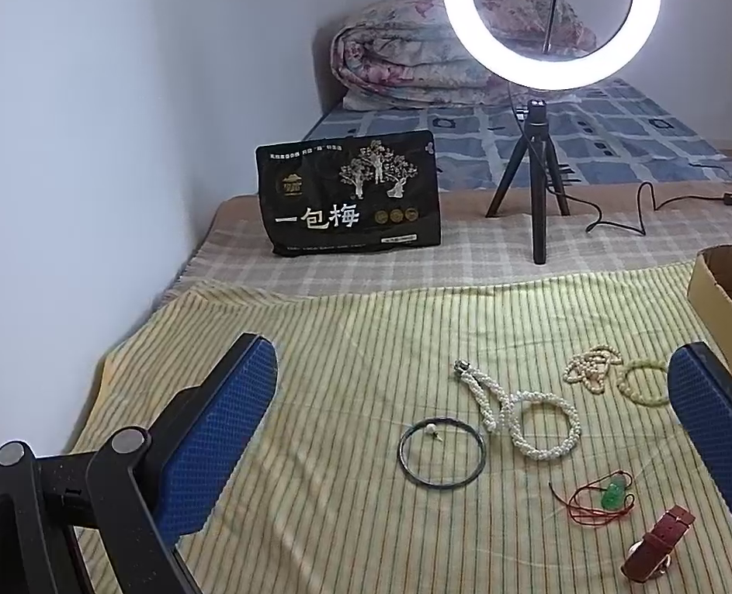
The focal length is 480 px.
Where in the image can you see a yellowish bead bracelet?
(644,386)

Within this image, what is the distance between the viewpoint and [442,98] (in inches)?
48.09

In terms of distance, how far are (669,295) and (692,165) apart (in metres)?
0.512

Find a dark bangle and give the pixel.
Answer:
(442, 454)

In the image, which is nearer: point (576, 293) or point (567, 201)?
point (576, 293)

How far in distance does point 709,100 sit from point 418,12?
4.331 ft

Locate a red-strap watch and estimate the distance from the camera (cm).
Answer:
(656,543), 22.3 cm

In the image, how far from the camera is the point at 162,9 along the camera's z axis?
52.2cm

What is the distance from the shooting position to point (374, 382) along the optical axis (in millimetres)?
441

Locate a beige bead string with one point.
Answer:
(591, 367)

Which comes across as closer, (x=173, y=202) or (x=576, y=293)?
(x=576, y=293)

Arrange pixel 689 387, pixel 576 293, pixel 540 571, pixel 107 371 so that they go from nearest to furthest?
1. pixel 689 387
2. pixel 540 571
3. pixel 107 371
4. pixel 576 293

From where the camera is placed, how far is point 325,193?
60.6cm

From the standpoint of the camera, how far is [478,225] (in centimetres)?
65.4

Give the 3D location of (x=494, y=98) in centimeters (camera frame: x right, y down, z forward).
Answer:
(34.6, -54.7, 120.7)

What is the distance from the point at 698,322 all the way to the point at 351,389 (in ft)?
1.192

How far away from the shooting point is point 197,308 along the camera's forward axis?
556 mm

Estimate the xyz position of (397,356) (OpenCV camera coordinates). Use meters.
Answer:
(0.030, 0.058, 0.468)

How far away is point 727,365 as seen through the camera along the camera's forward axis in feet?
1.192

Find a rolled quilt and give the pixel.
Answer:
[456,50]

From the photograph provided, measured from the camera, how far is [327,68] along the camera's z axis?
1.321 metres

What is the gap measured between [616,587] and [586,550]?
3.7 centimetres

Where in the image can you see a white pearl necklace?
(528,414)
